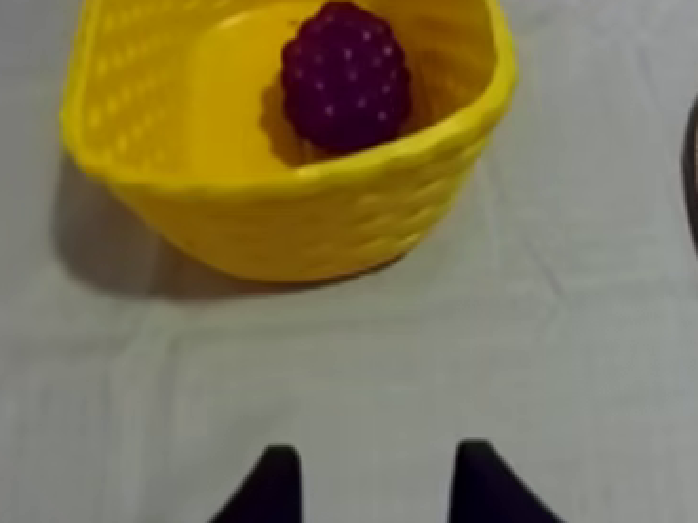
**Question:** What's the distance from my viewpoint to the spot at pixel 522,297? Roughly is fine. Don't use digits.
**Answer:** Three hundred fifty-seven millimetres.

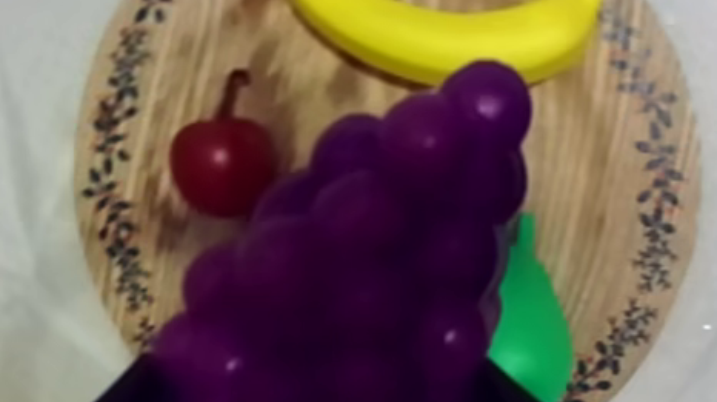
**Question:** What's the distance from my viewpoint to the spot at pixel 190,196? Roughly is fine. Don't use digits.
**Answer:** Two hundred sixty-seven millimetres.

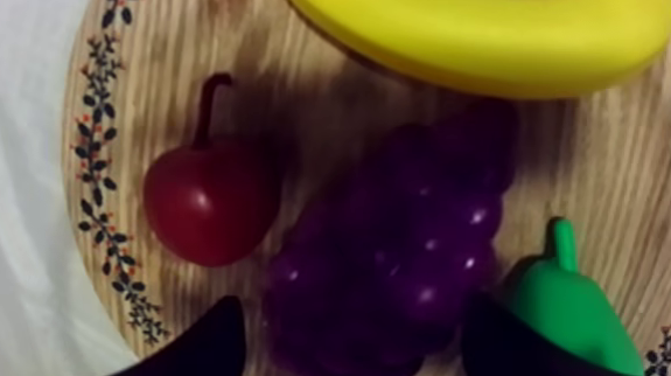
**Question:** What's the distance from my viewpoint to the spot at pixel 81,228? Roughly is fine. Don't use digits.
**Answer:** Two hundred eight millimetres.

